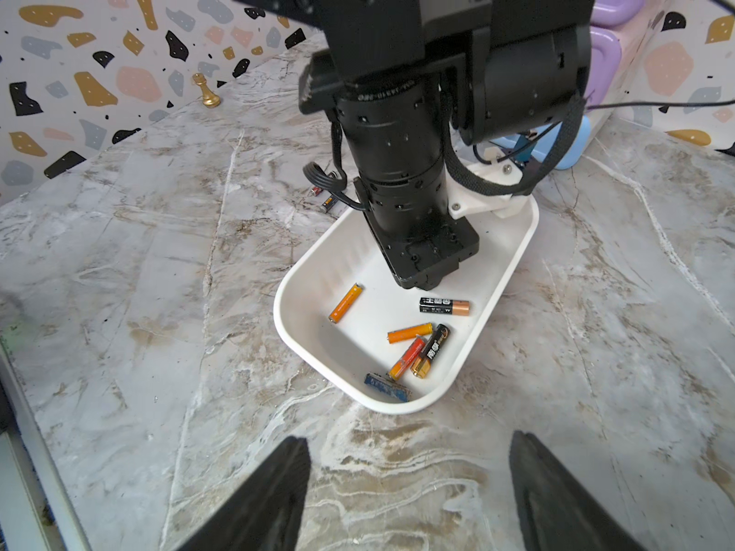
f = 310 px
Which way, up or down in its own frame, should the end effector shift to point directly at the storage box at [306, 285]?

Down

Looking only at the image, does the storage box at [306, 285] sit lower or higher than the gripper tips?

Higher

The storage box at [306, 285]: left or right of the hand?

Left

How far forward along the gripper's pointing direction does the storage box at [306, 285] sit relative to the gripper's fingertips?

19.0cm

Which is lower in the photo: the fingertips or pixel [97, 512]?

Pixel [97, 512]

